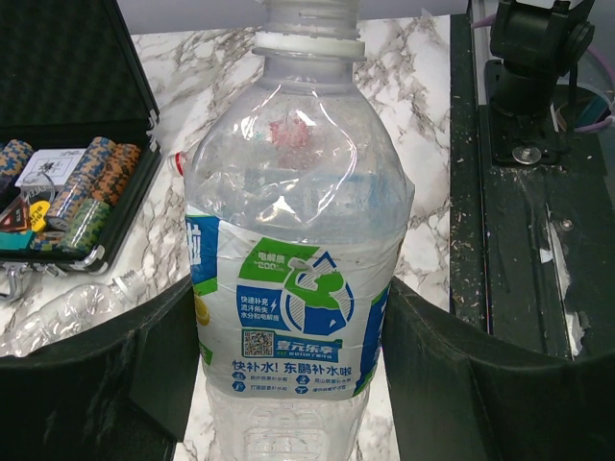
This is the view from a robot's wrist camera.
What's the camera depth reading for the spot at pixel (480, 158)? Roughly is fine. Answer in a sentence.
Seen from the camera, the spot at pixel (480, 158) lies at a depth of 45cm.
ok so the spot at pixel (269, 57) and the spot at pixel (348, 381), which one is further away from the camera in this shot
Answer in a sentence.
Comparing the spot at pixel (269, 57) with the spot at pixel (348, 381), the object at greater depth is the spot at pixel (348, 381).
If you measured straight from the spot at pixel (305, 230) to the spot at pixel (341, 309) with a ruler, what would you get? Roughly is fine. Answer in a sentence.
In the real scene, the spot at pixel (305, 230) and the spot at pixel (341, 309) are separated by 3cm, point to point.
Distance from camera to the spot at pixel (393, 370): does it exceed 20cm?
no
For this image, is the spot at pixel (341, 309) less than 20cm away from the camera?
yes
